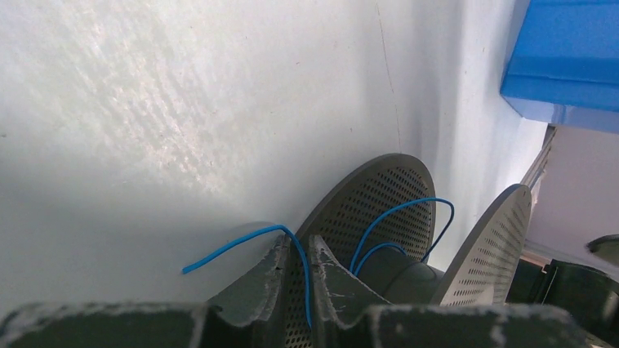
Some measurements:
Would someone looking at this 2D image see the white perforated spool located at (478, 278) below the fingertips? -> yes
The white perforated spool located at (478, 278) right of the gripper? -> yes
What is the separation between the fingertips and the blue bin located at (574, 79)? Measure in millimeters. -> 268 mm
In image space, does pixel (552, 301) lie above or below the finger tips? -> below
